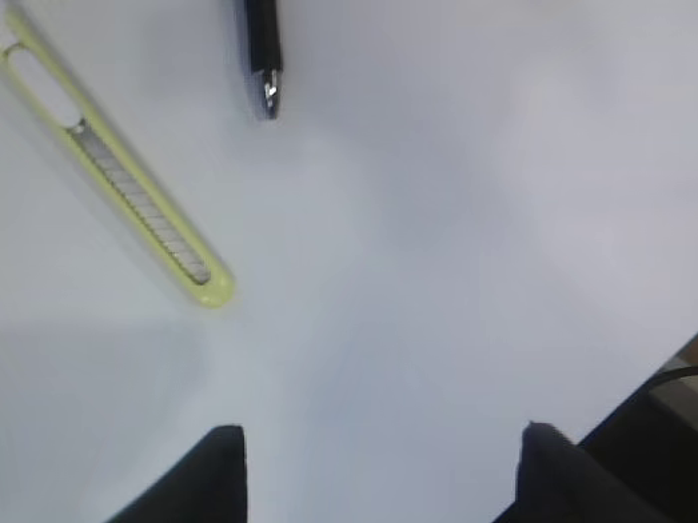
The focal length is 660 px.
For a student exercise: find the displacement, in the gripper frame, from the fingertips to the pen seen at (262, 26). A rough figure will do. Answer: 2 inches left; 3 inches up; 6 inches forward
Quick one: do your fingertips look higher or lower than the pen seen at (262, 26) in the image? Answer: lower
